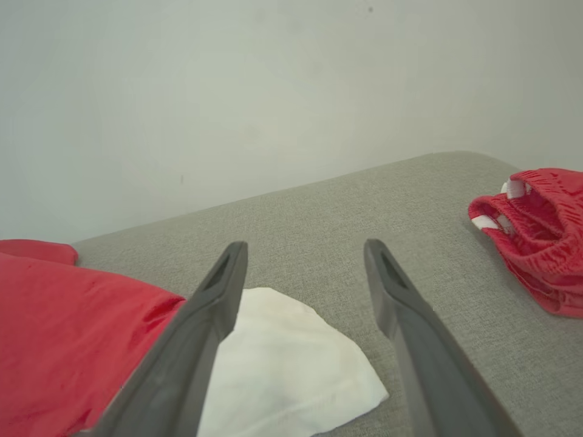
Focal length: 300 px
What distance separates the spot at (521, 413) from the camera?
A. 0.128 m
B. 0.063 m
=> A
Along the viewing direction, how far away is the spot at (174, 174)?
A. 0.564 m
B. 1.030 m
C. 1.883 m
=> A
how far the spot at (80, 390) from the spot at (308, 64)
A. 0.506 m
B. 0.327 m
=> A
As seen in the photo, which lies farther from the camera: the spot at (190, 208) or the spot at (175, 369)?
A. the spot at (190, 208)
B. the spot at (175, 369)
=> A
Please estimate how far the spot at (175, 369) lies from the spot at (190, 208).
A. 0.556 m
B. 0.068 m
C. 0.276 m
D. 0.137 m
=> A
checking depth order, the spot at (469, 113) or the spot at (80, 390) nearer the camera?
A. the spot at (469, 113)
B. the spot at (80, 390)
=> B
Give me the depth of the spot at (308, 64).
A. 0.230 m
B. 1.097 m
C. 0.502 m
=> C
